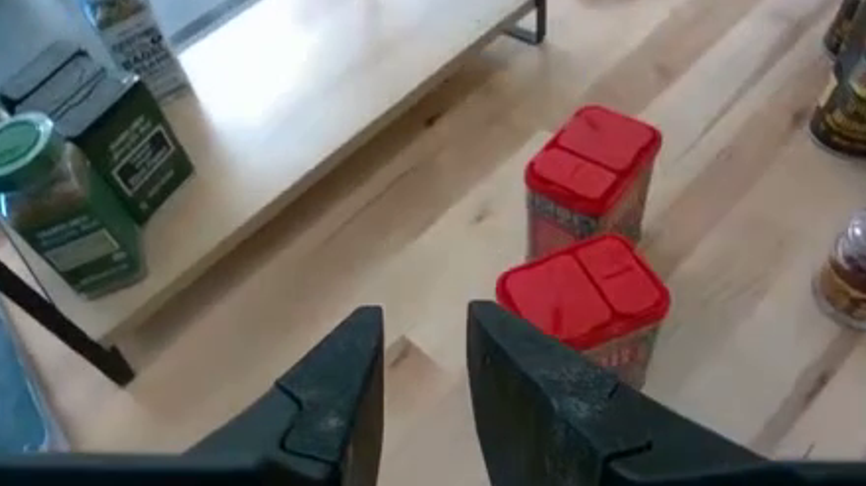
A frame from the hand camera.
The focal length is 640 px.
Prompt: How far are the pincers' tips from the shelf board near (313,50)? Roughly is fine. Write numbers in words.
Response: forty-one centimetres

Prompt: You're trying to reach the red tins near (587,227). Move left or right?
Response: right

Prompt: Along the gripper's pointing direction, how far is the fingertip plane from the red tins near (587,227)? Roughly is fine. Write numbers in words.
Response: twenty centimetres

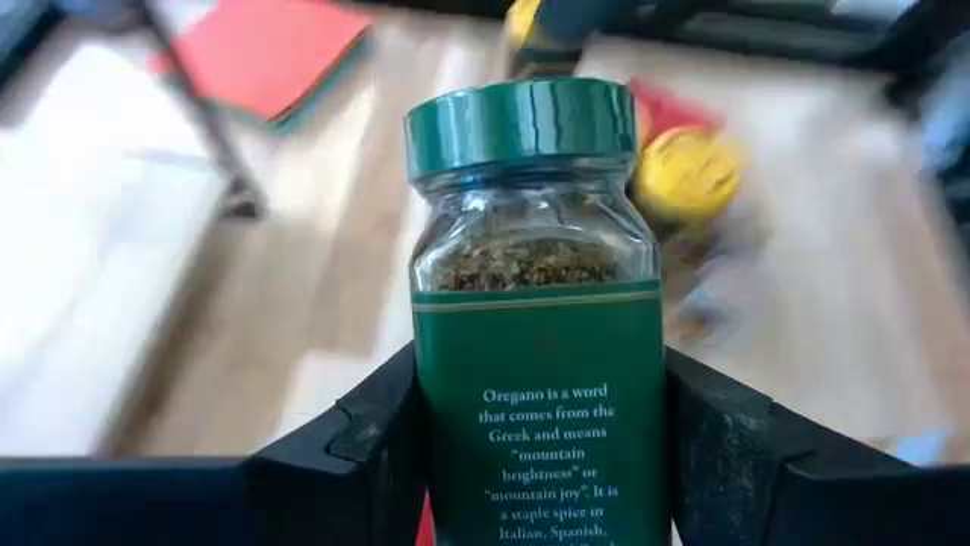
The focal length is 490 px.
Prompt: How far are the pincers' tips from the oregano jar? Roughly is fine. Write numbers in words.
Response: four centimetres

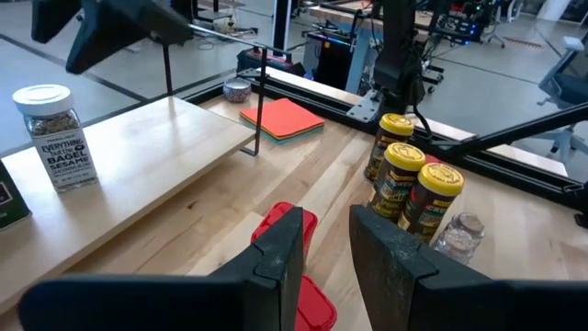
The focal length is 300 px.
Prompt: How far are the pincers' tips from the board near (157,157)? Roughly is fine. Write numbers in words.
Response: thirty-five centimetres

